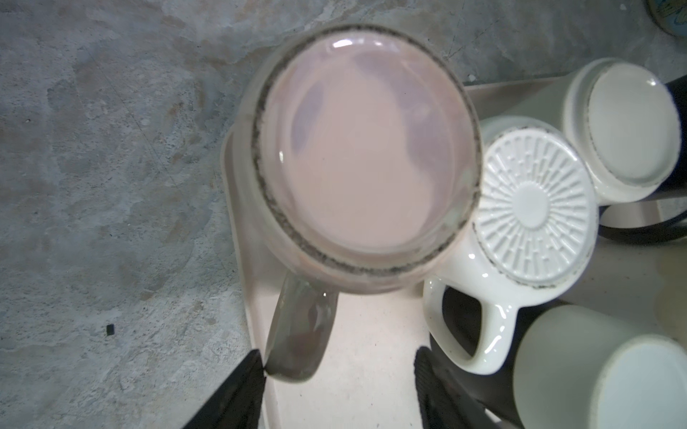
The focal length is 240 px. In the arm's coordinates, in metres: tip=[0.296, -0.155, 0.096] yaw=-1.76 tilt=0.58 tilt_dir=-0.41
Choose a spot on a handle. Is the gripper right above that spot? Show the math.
Handle: pixel (301, 326)
Going straight down, the gripper lands at: (319, 305)
Offset right in the image ~ -0.014 m
Offset up in the image ~ 0.016 m (measured in the arm's xy plane; from this camera angle, the point appears below the landing spot)
Image right, in the arm's axes = (cos(yaw), sin(yaw)) = (cos(-1.76), sin(-1.76)) = (-0.188, -0.982)
Image up, in the arm's axes = (-sin(yaw), cos(yaw)) = (0.982, -0.188)
Move = offset right * image right + offset up * image up = -0.014 * (-0.188, -0.982) + 0.016 * (0.982, -0.188) = (0.018, 0.011) m
New position = tip + move = (0.296, -0.155) + (0.018, 0.011) = (0.314, -0.144) m
Length of the move = sqrt(0.018**2 + 0.011**2) = 0.021 m
Lined up (within 0.02 m)? 0.021 >= 0.02, so no
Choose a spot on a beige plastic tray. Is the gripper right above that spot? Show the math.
Beige plastic tray: pixel (359, 392)
Going straight down, the gripper lands at: (319, 305)
Offset right in the image ~ 0.030 m
Offset up in the image ~ -0.060 m
Image right, in the arm's axes = (cos(yaw), sin(yaw)) = (cos(-1.76), sin(-1.76)) = (-0.188, -0.982)
Image up, in the arm's axes = (-sin(yaw), cos(yaw)) = (0.982, -0.188)
Move = offset right * image right + offset up * image up = 0.030 * (-0.188, -0.982) + (-0.060) * (0.982, -0.188) = (-0.065, -0.018) m
New position = tip + move = (0.296, -0.155) + (-0.065, -0.018) = (0.231, -0.173) m
Length of the move = sqrt((-0.065)**2 + (-0.018)**2) = 0.067 m
Lined up (within 0.02 m)? 0.067 >= 0.02, so no
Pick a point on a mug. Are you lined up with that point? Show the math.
Mug: pixel (521, 255)
Going straight down, the gripper lands at: (319, 305)
Offset right in the image ~ 0.087 m
Offset up in the image ~ 0.037 m
Image right, in the arm's axes = (cos(yaw), sin(yaw)) = (cos(-1.76), sin(-1.76)) = (-0.188, -0.982)
Image up, in the arm's axes = (-sin(yaw), cos(yaw)) = (0.982, -0.188)
Move = offset right * image right + offset up * image up = 0.087 * (-0.188, -0.982) + 0.037 * (0.982, -0.188) = (0.020, -0.092) m
New position = tip + move = (0.296, -0.155) + (0.020, -0.092) = (0.316, -0.247) m
Length of the move = sqrt(0.020**2 + (-0.092)**2) = 0.094 m
Lined up (within 0.02 m)? 0.094 >= 0.02, so no
